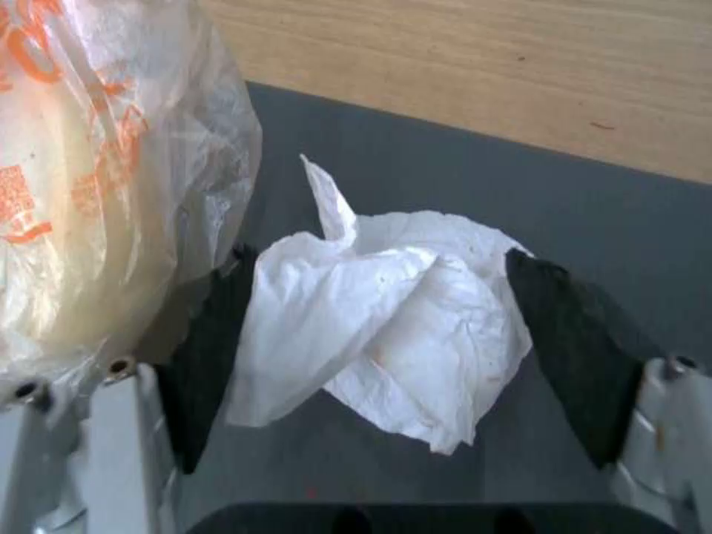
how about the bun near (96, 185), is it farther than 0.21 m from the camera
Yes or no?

No

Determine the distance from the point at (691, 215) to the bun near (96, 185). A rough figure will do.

About 0.24 m

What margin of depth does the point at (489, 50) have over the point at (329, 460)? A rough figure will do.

About 0.10 m

